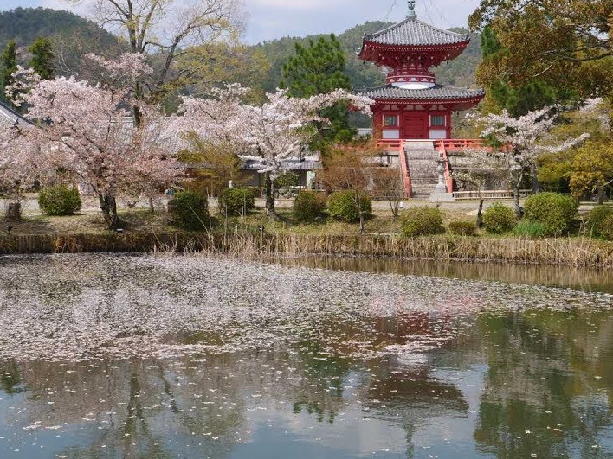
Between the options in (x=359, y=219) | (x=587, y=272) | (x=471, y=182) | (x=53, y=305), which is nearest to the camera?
(x=53, y=305)

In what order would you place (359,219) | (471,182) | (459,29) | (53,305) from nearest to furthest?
(53,305) < (359,219) < (471,182) < (459,29)

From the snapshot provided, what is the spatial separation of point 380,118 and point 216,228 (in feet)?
45.1

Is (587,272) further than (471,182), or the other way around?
(471,182)

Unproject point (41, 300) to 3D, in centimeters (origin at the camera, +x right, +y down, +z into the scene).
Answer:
(-457, 123, 1304)

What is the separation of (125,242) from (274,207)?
5.97 metres

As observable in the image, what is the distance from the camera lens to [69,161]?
21.9 meters

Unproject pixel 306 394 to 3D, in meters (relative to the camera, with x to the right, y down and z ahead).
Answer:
(-0.01, 1.69, 7.94)

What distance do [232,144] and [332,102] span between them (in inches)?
236

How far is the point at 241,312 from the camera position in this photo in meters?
12.3

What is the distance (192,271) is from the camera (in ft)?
56.8

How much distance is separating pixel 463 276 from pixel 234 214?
888 cm

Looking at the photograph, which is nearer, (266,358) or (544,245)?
(266,358)

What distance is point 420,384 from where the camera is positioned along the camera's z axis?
27.7 feet

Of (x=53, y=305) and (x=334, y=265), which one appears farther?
(x=334, y=265)

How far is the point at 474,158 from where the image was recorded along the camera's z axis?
24.1m

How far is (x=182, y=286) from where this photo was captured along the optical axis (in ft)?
49.4

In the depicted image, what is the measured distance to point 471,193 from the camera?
2606 cm

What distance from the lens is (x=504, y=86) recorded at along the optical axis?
30.4m

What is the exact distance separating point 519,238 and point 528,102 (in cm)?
1150

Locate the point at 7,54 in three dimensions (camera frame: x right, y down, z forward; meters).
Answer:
(-17.12, -10.05, 42.63)

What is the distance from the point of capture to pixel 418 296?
1432 centimetres

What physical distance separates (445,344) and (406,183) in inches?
716
